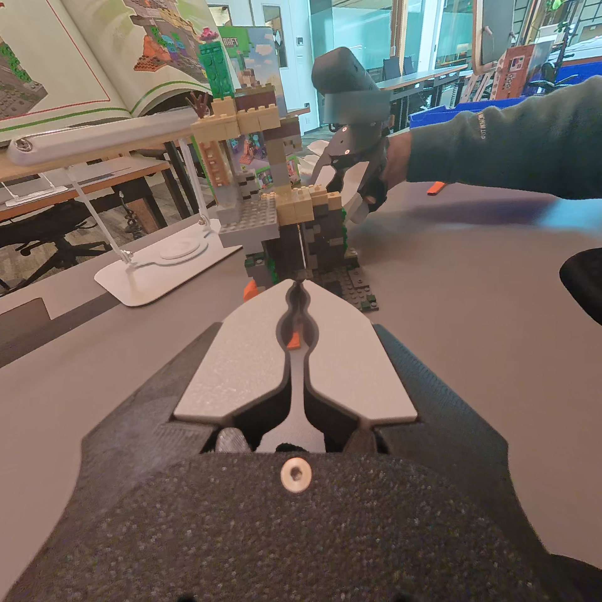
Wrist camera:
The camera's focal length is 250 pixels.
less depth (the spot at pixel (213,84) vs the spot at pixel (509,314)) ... spot at pixel (213,84)
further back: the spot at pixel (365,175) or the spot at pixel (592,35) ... spot at pixel (592,35)
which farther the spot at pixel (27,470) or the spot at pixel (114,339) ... spot at pixel (114,339)
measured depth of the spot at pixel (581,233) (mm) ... 294
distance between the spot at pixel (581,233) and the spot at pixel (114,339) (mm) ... 540
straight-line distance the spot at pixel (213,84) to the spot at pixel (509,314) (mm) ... 306
